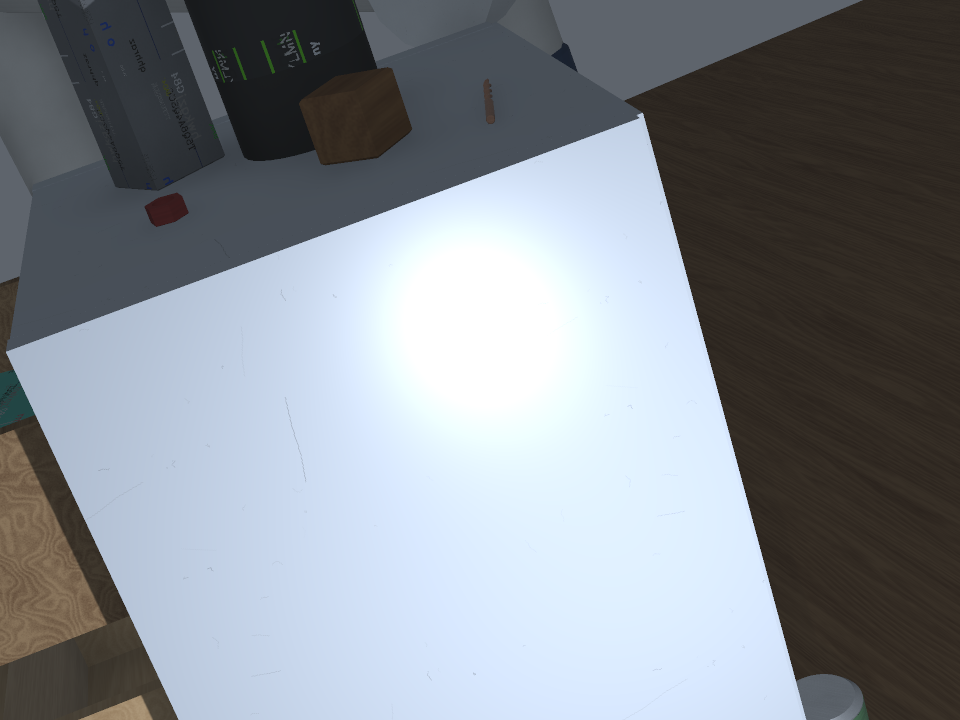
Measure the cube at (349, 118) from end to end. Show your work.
Real span ≈ 4.4 cm
Edge pixels: (309, 132), (402, 101)
Span in the image = √((402 − 309)² + (132 − 101)²) = 98 px
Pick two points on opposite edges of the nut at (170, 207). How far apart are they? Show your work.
Real span ≈ 1.7 cm
Edge pixels: (149, 216), (184, 202)
Span in the image = √((184 − 149)² + (216 − 202)²) = 38 px
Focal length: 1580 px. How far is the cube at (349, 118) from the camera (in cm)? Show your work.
Depth = focal length × real span / span in the image = 1580 × 4.4 / 98 = 70.9 cm
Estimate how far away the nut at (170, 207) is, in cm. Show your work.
Depth = focal length × real span / span in the image = 1580 × 1.7 / 38 = 70.7 cm
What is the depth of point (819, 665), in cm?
256.8
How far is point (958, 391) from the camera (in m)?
3.215
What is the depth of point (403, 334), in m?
0.637
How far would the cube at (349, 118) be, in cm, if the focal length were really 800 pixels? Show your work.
Depth = focal length × real span / span in the image = 800 × 4.4 / 98 = 35.9 cm
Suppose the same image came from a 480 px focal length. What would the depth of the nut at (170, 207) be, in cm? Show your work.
Depth = focal length × real span / span in the image = 480 × 1.7 / 38 = 21.5 cm
